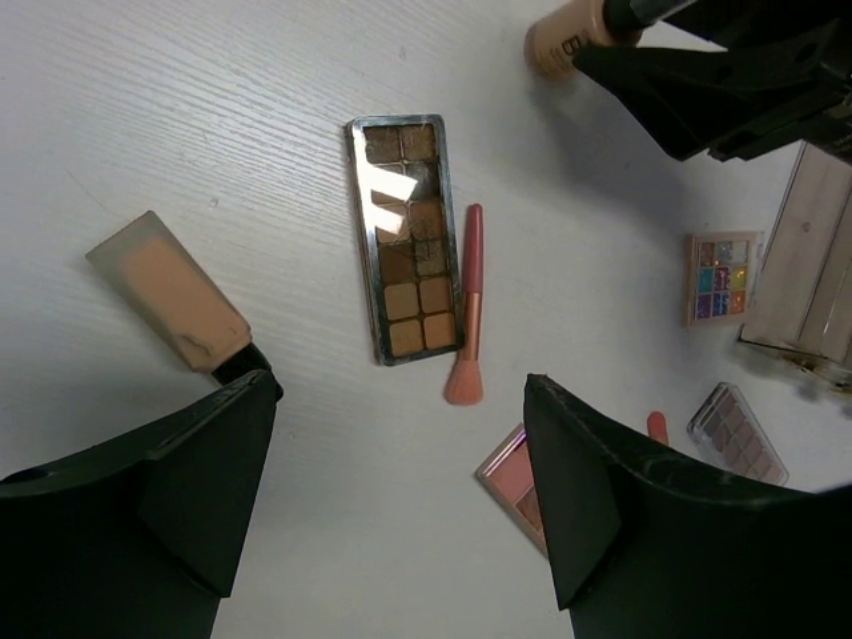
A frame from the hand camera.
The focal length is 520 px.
Would turning the camera to the left make the frosted beige bottle at x=575, y=27 drift toward the edge of the frame? Answer: yes
To put the brown palette at x=397, y=152 on the opposite side of the frosted beige bottle at x=575, y=27 in the camera's view, should it be moved left or right? Answer: right
If the image is revealed gradually from the bottom up, which of the brown palette at x=397, y=152 or the frosted beige bottle at x=575, y=27 appears last? Answer: the frosted beige bottle
